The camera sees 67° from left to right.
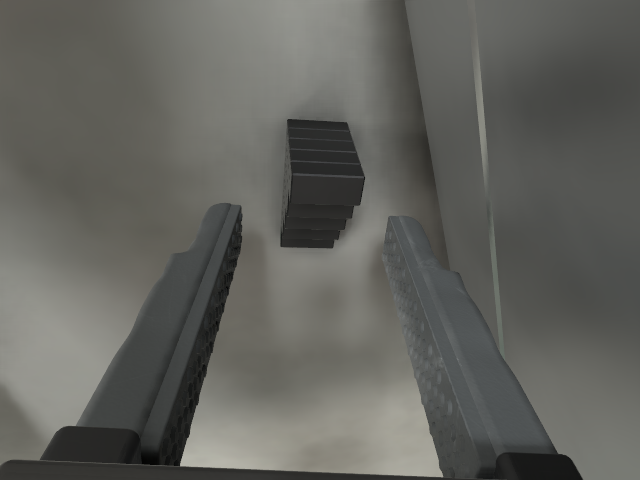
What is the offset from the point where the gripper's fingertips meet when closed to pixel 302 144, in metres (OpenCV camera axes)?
(-0.004, -0.032, 0.009)

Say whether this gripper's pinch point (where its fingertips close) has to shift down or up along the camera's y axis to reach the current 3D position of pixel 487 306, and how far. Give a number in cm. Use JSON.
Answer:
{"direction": "down", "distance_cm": 2.8}

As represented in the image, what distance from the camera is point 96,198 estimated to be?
20.9cm

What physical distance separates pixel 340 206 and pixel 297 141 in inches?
1.14

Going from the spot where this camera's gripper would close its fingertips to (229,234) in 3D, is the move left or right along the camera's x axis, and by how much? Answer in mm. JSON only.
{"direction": "left", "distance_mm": 25}

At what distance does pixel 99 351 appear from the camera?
0.880 feet

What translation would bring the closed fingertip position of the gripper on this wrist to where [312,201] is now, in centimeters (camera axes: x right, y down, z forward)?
(0.0, -1.0, -0.2)

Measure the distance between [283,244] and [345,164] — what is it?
6.7cm

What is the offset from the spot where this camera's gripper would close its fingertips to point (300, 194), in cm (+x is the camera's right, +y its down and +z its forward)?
(-0.4, -1.3, -0.4)

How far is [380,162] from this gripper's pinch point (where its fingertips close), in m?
0.060

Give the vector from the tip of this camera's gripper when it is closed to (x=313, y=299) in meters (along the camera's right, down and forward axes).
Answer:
(-0.001, 0.035, 0.090)

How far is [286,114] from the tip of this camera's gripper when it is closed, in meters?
0.055

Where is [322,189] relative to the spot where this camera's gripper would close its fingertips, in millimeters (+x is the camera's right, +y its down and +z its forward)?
(3, -14, -5)

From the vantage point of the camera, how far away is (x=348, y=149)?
17.7 centimetres

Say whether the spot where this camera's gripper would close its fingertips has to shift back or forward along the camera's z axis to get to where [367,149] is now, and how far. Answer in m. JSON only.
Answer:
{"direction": "forward", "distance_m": 0.038}

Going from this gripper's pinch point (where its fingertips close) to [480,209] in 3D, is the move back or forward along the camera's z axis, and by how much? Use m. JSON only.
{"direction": "back", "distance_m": 0.023}

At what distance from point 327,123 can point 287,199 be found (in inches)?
1.53

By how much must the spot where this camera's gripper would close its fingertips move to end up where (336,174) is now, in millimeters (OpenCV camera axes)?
(8, -19, -7)

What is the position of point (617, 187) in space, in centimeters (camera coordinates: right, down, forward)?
(4.0, -0.7, 6.5)

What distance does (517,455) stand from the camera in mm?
76
